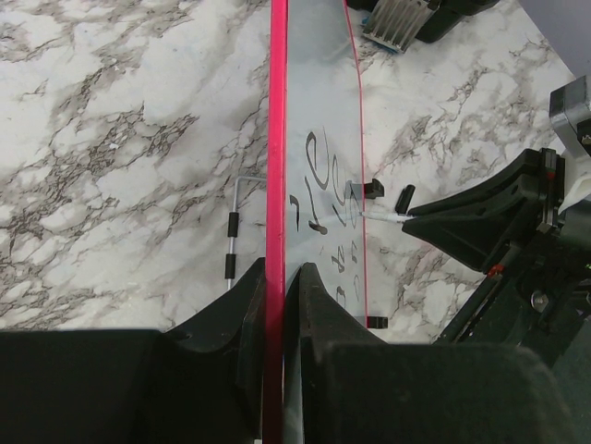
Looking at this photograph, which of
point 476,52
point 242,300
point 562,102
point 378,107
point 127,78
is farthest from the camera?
point 476,52

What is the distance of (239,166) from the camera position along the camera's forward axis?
1.301ft

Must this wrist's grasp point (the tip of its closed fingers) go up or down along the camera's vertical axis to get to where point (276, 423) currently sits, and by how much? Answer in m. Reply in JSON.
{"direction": "down", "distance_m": 0.037}

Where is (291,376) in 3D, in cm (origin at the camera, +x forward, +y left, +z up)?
(11.4, 0.2, -4.7)

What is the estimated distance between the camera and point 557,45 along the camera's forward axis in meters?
0.599

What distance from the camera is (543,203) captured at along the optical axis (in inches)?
9.85

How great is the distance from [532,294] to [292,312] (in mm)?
481

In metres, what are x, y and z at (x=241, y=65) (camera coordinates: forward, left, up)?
(0.419, 0.066, 0.187)

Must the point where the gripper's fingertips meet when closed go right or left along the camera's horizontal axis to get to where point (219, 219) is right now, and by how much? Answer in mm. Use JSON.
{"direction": "left", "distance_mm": 76}

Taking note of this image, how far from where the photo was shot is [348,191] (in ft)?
0.994

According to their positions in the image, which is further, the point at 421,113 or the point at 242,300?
the point at 421,113

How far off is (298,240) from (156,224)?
261mm

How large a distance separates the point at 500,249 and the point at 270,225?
24.7 centimetres

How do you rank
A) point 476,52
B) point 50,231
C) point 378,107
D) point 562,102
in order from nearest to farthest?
1. point 562,102
2. point 50,231
3. point 378,107
4. point 476,52

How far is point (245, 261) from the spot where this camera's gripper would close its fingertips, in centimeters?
23.6

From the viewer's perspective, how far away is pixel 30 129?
13.47 inches

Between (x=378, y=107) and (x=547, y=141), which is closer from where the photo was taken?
(x=378, y=107)

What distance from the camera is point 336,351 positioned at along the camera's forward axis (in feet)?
0.118

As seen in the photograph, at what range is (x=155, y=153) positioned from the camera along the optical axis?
373mm

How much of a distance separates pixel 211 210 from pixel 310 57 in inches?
9.25

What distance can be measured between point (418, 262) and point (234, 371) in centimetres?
41.1

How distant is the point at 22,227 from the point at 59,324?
0.095 metres

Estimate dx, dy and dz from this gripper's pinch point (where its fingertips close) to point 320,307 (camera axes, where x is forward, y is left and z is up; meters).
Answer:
(-0.053, -0.012, -0.003)

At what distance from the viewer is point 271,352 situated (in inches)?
4.29

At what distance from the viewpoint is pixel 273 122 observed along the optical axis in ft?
0.416

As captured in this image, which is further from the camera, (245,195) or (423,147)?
(423,147)

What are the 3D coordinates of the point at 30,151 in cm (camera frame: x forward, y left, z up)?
(33.9, 25.3, 7.1)
